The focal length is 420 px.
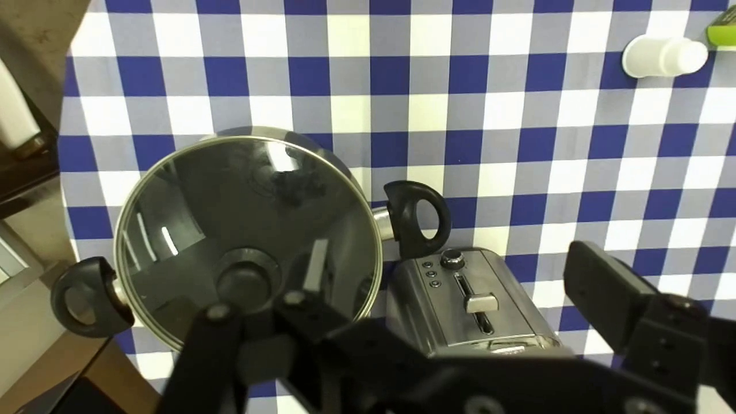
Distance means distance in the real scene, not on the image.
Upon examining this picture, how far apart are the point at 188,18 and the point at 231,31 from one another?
43 millimetres

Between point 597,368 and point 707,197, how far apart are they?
56.1 cm

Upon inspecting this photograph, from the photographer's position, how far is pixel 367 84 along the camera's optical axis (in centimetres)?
45.0

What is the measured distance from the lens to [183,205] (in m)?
0.356

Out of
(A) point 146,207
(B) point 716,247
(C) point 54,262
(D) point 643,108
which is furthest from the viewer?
(C) point 54,262

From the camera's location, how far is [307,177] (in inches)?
14.32

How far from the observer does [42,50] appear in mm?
1075

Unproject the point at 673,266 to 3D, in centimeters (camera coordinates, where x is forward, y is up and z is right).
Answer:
(54.6, -7.5, 39.4)

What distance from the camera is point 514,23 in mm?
438

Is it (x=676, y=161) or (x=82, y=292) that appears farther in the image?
(x=676, y=161)

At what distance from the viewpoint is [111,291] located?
1.328 ft

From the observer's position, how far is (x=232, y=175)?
35.3cm

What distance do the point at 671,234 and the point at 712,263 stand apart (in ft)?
0.254

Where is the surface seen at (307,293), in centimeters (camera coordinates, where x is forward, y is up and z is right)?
(11.9, -2.4, -1.7)

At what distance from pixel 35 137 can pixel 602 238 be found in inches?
35.76

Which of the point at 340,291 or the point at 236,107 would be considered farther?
the point at 236,107

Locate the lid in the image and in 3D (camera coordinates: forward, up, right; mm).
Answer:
(219,200), at (357, 6, -126)

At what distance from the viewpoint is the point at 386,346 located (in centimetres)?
9.1
